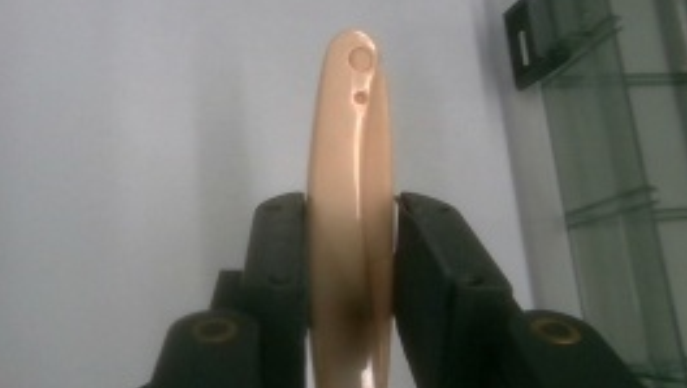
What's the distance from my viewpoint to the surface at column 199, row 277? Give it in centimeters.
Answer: 16.4 cm
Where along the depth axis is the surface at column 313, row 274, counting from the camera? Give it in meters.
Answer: 0.086 m
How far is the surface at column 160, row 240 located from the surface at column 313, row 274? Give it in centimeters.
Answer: 9.2 cm
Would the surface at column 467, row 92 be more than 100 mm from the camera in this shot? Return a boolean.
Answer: true
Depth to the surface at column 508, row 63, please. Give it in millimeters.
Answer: 199 mm
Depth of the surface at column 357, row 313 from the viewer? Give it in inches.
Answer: 3.4 in
